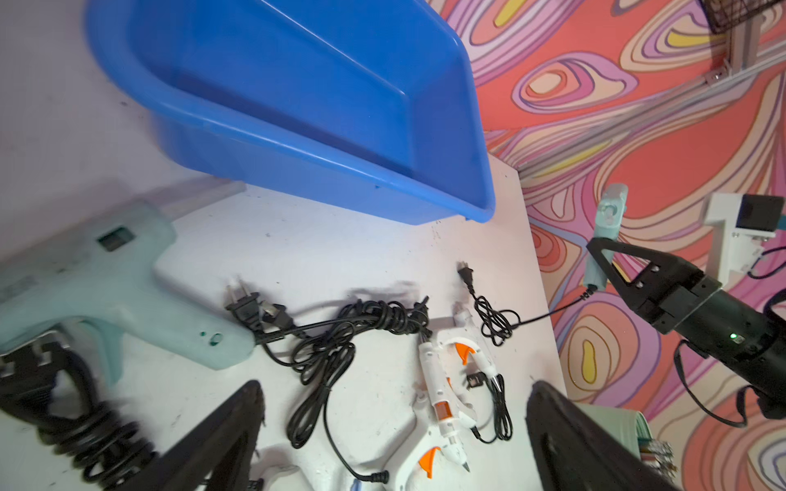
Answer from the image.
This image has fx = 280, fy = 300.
Operator: Should a rope on the teal glue gun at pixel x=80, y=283 be pulled rightwards to centre it in the frame?
Robot: Yes.
Operator: To get the teal glue gun closer to the gripper, should someone slide it right or left in the camera image?
Robot: Right.
